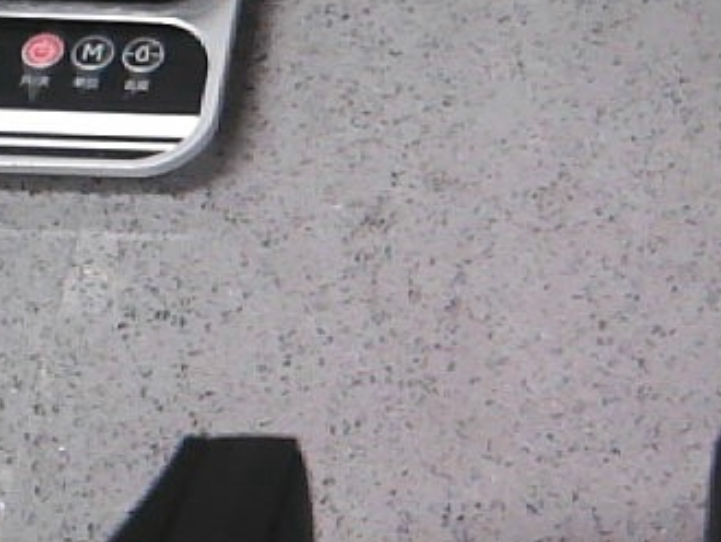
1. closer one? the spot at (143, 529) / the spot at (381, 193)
The spot at (143, 529)
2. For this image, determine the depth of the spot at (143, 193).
32.7 cm
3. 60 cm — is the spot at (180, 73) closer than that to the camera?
Yes
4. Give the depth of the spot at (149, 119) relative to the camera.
31.3 cm
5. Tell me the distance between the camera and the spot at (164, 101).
31.5 cm
